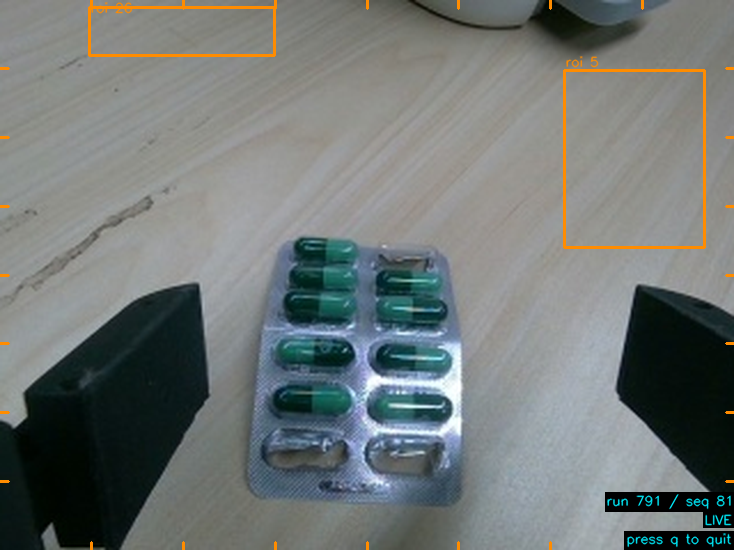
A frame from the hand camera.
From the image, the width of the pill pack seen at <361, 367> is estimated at 58 mm.
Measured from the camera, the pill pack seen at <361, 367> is 141 mm away.
